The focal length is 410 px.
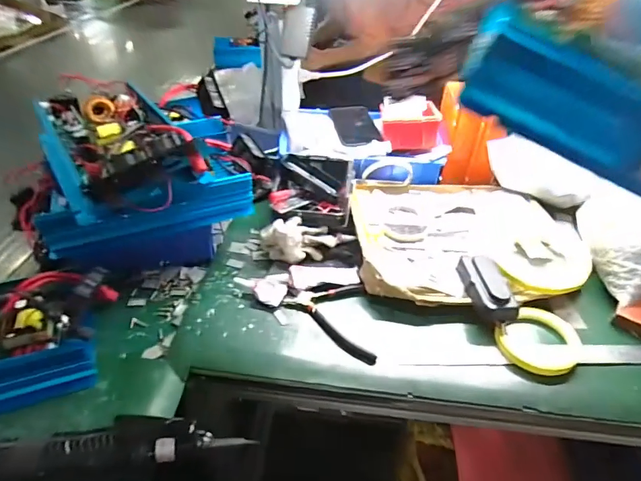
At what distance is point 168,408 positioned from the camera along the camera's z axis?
444 millimetres

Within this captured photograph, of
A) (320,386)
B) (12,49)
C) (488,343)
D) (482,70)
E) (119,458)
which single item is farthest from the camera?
(12,49)

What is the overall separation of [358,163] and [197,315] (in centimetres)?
35.4

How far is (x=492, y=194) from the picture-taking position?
722 millimetres

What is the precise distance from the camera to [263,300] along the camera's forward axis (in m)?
0.545

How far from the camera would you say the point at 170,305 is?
543mm

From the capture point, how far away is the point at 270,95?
801 millimetres

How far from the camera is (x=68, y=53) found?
65.81 inches

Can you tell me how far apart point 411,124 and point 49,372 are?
2.049 feet

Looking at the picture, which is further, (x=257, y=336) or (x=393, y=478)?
(x=393, y=478)

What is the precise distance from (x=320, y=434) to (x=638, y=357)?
2.350 ft

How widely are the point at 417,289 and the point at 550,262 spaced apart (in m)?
0.206

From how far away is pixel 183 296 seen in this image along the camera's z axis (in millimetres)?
557

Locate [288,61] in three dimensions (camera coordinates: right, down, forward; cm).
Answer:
(-5.5, -30.5, 68.9)

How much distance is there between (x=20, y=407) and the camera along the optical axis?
409 millimetres

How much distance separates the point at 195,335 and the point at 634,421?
492mm

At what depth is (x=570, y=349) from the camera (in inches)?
19.77

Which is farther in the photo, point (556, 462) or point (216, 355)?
point (556, 462)

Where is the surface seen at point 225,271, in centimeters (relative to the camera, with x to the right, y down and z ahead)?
(-14.0, 4.5, 59.0)

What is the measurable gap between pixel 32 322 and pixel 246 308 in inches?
9.56

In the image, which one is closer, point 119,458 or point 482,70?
point 482,70

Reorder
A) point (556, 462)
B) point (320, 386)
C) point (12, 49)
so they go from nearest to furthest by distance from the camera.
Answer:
1. point (320, 386)
2. point (556, 462)
3. point (12, 49)

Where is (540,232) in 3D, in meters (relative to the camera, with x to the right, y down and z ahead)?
(0.335, -0.013, 0.631)
